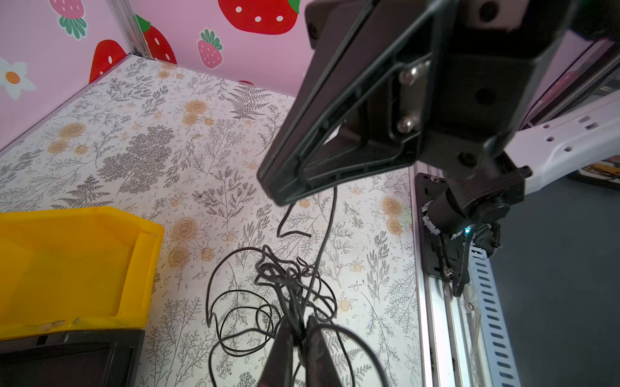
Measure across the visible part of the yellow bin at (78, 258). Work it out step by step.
Actual size ≈ 12.7 cm
Opposite edges: (77, 208), (84, 329)
Apparent size = √((84 - 77)² + (329 - 208)²) = 121 px
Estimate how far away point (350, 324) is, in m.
0.296
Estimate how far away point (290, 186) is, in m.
0.090
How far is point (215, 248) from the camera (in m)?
0.325
